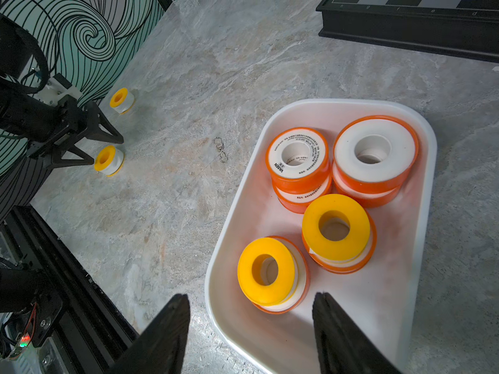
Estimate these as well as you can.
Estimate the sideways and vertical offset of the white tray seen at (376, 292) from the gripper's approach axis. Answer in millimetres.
Right 122mm and down 87mm.
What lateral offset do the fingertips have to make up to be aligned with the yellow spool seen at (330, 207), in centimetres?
Right 8cm.
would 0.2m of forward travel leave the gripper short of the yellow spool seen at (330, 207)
No.
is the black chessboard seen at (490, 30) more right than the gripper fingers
Yes.
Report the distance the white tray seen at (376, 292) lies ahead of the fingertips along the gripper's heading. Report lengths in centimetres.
7cm.
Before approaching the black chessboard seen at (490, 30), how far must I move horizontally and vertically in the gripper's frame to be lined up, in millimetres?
Right 265mm and up 127mm.
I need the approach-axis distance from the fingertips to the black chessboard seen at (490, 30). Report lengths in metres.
0.22m.
